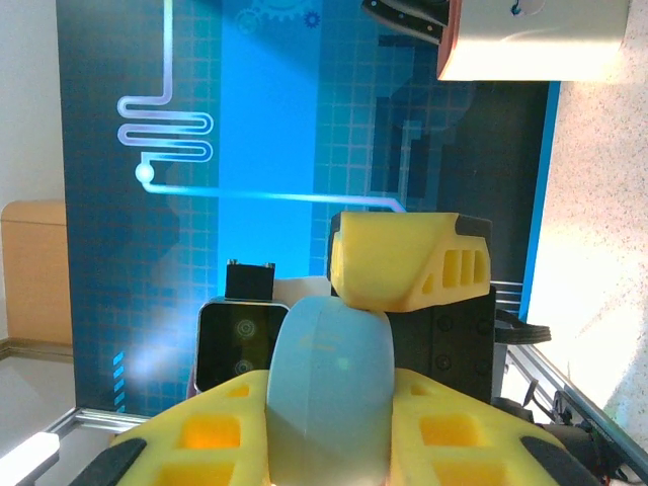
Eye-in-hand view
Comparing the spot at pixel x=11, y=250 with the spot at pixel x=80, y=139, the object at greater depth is the spot at pixel x=11, y=250.
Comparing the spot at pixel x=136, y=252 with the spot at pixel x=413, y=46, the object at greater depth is the spot at pixel x=136, y=252.
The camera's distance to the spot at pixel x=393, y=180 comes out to 75 centimeters.
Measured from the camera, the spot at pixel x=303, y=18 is 73 centimeters away.
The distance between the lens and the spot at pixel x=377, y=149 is 75 centimeters.
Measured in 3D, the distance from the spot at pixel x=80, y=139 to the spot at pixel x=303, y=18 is 51 centimeters.
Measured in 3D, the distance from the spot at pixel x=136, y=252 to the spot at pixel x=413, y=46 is 68 centimeters.
